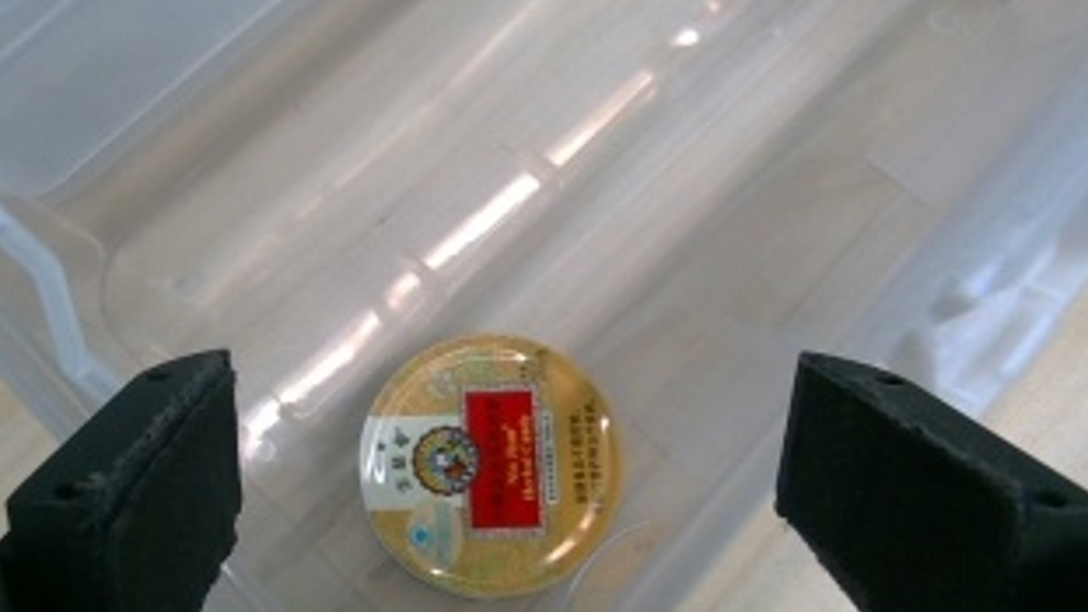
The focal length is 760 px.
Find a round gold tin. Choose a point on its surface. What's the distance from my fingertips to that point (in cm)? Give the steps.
Where the fingertips would meet: pixel (509, 400), depth ≈ 11.4 cm
Round gold tin: pixel (488, 463), depth ≈ 20.0 cm
Ahead = object depth - fingertip depth = 20.0 - 11.4 = 8.6 cm
Right of the fingertips ≈ 0.2 cm
Down from the fingertips ≈ 2.2 cm
Total distance = √(ahead² + right² + down²) = √(8.6² + 0.2² + 2.2²) = 8.9 cm
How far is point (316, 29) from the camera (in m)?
0.272
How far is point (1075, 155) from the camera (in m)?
0.139
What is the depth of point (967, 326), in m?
0.171
